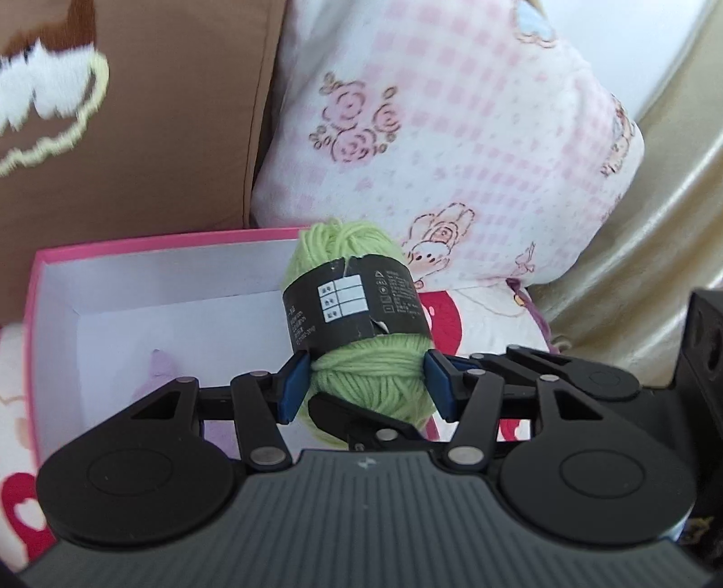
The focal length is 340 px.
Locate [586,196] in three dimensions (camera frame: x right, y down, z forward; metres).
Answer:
(0.346, -0.132, 0.428)

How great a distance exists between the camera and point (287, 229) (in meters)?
0.286

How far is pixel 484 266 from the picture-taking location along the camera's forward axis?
1.538ft

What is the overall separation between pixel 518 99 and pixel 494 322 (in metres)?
0.318

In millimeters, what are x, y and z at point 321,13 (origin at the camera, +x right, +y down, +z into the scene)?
(-34, -216, 207)

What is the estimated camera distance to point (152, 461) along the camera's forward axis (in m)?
0.051

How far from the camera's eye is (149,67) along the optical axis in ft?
0.493

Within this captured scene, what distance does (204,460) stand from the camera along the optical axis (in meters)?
0.055

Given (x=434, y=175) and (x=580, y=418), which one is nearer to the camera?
(x=580, y=418)

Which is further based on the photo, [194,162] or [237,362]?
[237,362]

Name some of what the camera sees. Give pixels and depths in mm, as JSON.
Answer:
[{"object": "fat green yarn ball", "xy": [362, 326], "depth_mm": 132}]

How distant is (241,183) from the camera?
0.846 ft

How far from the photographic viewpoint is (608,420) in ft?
0.201

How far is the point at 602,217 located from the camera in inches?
19.40

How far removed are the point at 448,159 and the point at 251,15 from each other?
221mm

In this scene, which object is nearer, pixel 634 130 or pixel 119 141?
pixel 119 141

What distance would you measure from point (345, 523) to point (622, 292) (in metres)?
0.869

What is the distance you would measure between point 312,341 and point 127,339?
0.814ft
